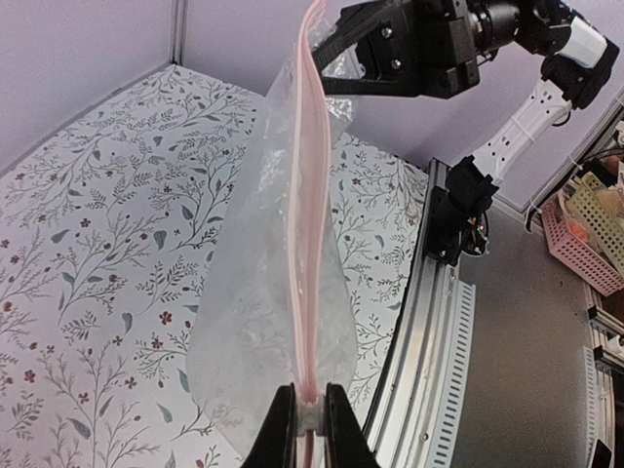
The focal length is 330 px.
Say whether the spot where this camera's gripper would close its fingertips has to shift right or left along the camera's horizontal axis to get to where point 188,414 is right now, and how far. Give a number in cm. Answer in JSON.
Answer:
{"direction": "left", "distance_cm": 13.3}

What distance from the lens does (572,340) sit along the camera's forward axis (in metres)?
0.52

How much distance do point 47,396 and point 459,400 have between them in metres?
0.53

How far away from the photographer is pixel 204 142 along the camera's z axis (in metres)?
0.59

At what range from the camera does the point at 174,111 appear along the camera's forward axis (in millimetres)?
626

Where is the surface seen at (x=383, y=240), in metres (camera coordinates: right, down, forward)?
(0.125, 0.018, 0.549)

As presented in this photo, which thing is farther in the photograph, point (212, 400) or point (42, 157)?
point (42, 157)

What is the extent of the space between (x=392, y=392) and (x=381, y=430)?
0.05 meters

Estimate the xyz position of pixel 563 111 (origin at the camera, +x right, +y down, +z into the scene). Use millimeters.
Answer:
(385, -178, 380)

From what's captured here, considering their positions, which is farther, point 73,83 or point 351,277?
point 73,83

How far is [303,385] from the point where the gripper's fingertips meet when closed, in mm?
6

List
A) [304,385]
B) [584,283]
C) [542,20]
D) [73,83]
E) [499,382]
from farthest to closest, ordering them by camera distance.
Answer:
[584,283] > [73,83] > [499,382] > [542,20] > [304,385]

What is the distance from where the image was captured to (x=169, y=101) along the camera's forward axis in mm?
645

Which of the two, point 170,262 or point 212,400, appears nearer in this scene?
point 212,400

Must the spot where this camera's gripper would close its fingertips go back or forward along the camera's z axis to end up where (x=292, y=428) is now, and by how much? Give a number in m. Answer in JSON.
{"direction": "back", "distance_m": 0.022}

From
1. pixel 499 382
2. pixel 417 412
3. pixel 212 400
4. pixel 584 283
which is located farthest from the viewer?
pixel 584 283

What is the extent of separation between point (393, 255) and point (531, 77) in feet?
1.61

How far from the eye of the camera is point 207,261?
440 mm

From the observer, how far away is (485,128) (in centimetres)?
66.3

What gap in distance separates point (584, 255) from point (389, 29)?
2.543 feet

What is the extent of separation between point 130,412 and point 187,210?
0.988 feet

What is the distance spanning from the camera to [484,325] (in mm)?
490

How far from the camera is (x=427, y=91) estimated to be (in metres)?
0.19

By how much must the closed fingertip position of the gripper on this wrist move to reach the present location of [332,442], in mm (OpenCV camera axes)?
(5, -4, -29)

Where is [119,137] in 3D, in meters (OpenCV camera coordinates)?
(-0.357, -0.172, 0.541)

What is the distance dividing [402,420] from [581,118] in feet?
2.28

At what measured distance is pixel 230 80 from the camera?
799mm
